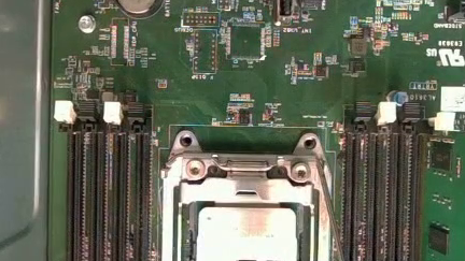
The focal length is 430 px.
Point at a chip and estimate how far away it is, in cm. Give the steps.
Pixel: (438, 235)
Edges: (437, 251), (439, 225)
Apparent span = sqrt((439 - 437)^2 + (251 - 225)^2) = 26 px
Real span ≈ 1.1 cm
Distance = focal length * real span / apparent span = 430 * 1.1 / 26 = 18.2 cm
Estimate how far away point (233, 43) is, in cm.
19.4
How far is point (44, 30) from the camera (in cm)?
19.1
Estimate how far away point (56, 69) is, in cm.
19.4
